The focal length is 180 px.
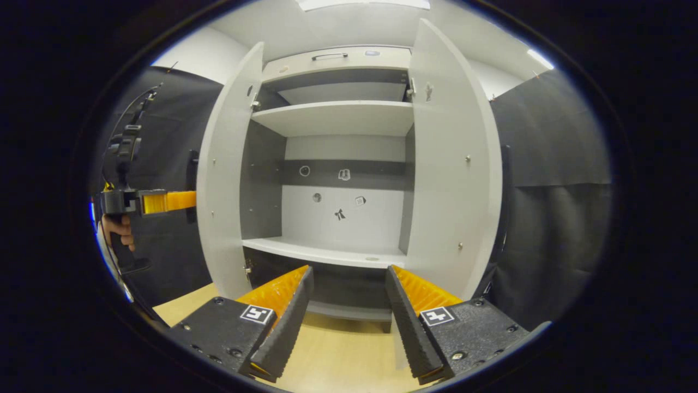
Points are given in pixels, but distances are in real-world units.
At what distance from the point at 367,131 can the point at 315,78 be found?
10.64 inches

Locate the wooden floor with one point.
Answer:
(338, 360)

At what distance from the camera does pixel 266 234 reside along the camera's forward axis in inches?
22.31

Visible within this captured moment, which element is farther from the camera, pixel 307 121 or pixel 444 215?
pixel 307 121

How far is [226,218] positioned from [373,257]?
1.348 ft

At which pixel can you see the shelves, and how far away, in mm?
(332, 117), 446 mm

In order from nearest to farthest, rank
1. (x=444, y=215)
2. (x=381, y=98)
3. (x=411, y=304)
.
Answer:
(x=411, y=304) < (x=444, y=215) < (x=381, y=98)

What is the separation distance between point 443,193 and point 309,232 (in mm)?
564

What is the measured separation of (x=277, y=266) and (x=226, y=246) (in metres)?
0.218

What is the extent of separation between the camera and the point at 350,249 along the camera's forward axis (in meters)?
0.547

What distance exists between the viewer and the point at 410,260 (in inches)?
12.64

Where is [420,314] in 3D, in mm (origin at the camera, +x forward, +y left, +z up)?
(67, -37, -67)

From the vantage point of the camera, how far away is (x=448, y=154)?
17.5 centimetres

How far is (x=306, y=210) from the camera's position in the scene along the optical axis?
660mm

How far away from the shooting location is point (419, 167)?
314 millimetres

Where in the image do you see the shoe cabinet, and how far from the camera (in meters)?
[338,164], 0.625 meters

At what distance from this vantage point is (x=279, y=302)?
8.6cm

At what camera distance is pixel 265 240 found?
20.03 inches

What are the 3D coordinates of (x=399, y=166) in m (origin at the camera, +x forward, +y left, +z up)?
(0.586, -0.176, 0.136)

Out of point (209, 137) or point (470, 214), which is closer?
point (470, 214)
